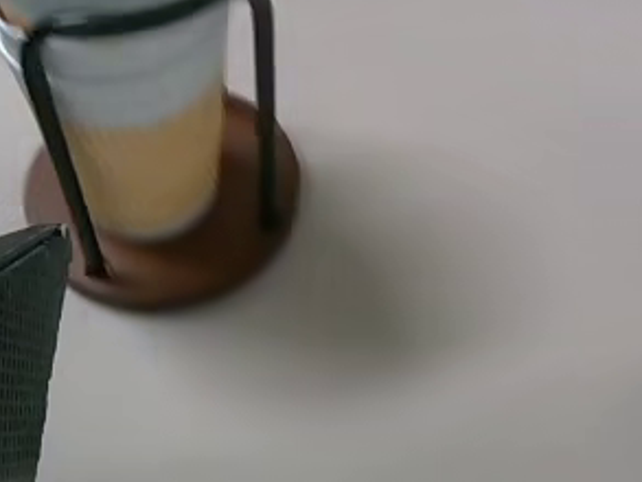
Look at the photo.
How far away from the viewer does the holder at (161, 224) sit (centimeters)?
29.9 cm.
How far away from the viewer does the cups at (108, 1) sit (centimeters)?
21.1 cm.
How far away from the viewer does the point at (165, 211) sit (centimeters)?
29.3 cm.
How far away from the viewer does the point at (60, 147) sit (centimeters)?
25.0 cm.
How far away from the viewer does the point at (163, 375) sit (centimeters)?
29.1 cm.
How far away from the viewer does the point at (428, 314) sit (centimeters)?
30.8 cm.
